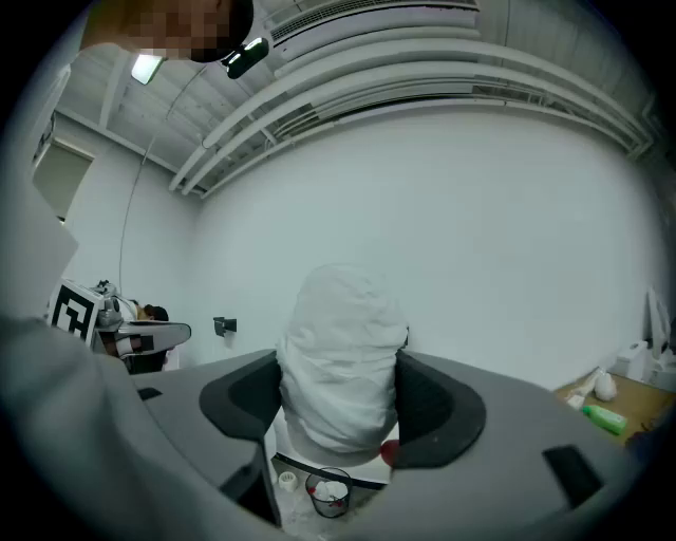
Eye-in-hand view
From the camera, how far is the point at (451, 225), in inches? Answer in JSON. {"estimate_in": 25.8}
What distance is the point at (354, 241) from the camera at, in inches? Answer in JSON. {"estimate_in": 32.6}
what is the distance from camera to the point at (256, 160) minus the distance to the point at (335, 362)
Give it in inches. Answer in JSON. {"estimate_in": 49.2}
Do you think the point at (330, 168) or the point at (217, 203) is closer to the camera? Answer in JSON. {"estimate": "point at (330, 168)"}
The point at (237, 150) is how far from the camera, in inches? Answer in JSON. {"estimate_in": 59.1}
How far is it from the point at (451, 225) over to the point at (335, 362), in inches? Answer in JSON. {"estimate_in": 33.2}
